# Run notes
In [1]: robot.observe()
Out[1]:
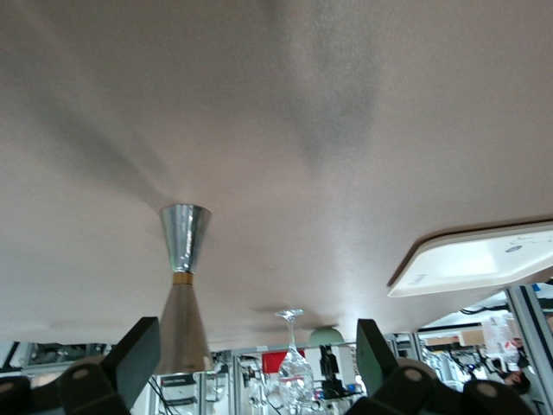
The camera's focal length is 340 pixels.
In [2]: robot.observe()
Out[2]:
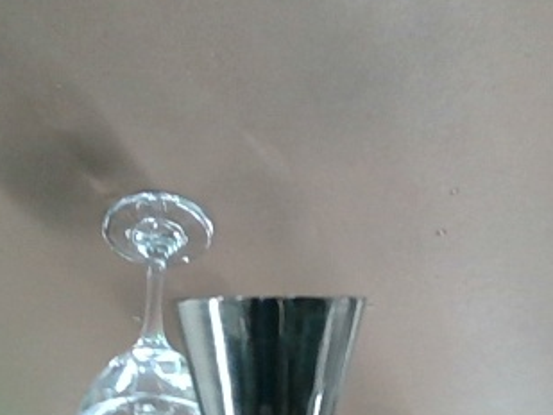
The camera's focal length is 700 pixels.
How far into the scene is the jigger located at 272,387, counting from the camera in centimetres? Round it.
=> 12cm.
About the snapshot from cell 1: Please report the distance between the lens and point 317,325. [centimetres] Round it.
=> 110cm.
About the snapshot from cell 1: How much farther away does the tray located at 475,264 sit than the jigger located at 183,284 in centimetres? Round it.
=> 25cm.
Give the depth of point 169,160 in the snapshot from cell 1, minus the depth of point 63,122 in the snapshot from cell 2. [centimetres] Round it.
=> -19cm.
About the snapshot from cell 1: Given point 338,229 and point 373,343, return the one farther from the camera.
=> Point 338,229.
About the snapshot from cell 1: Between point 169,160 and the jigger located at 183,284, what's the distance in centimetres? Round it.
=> 9cm.
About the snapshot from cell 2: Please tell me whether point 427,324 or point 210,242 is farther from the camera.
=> Point 427,324.
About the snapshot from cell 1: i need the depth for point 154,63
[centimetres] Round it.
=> 14cm.
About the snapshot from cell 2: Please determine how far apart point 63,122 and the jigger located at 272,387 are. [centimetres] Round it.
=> 29cm.
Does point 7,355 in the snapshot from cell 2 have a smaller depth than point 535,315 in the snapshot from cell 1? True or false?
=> True.
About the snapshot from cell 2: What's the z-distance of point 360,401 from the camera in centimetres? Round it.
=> 65cm.
